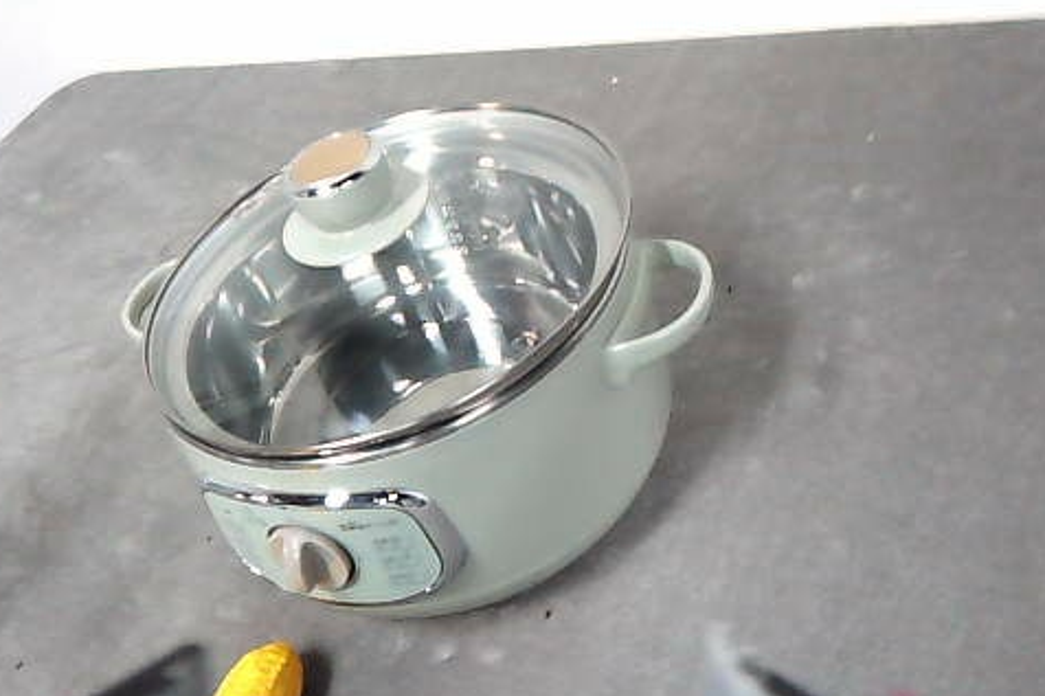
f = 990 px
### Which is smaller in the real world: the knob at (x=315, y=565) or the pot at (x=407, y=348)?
The knob

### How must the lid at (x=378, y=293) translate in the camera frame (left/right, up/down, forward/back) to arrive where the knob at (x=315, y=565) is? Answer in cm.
Left by 1.8 centimetres / down by 13.4 centimetres / back by 9.6 centimetres

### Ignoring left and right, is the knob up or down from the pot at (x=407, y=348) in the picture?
Down

